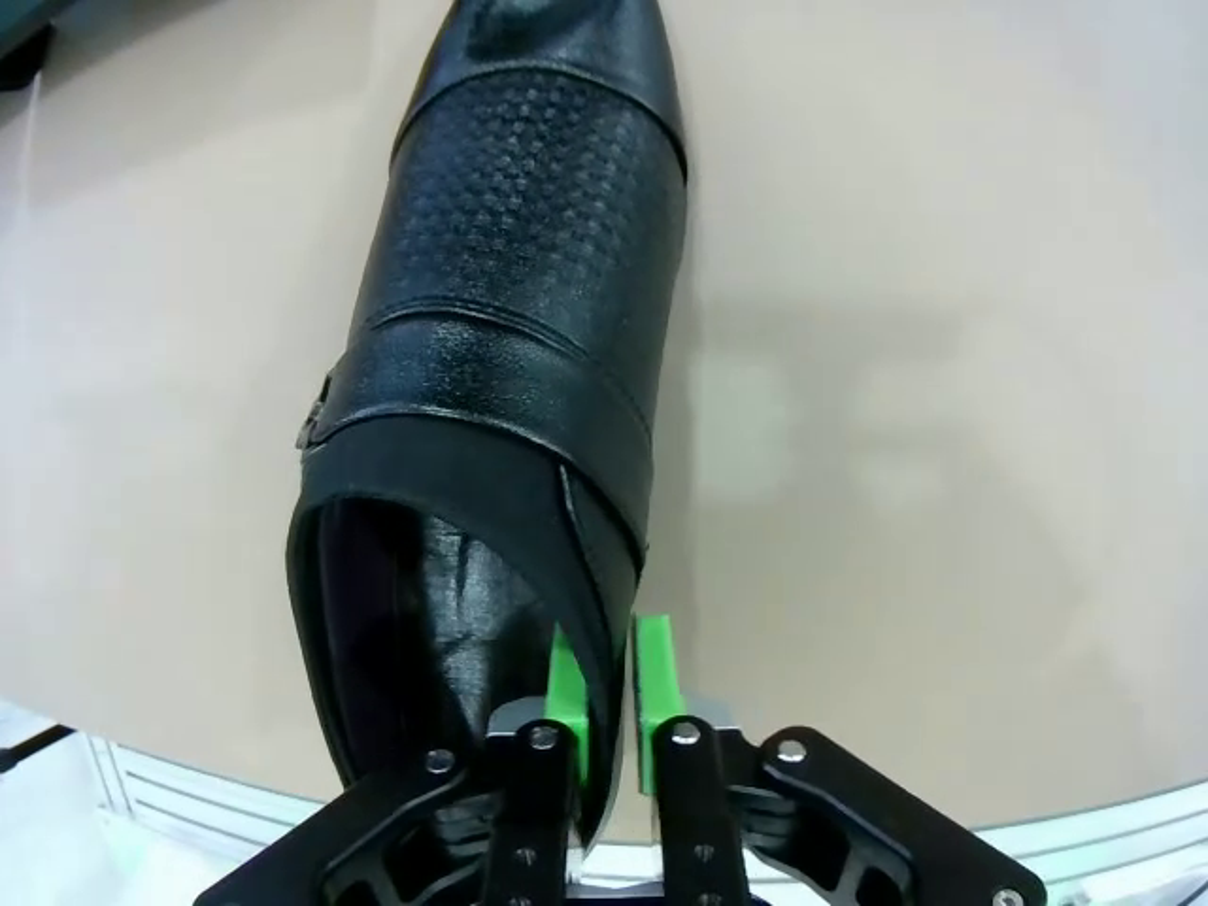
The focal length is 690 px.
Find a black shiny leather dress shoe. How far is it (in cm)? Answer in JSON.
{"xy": [472, 514], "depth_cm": 10.5}
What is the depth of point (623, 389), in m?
0.133
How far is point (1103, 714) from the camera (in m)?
0.186
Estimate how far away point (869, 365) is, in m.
0.188
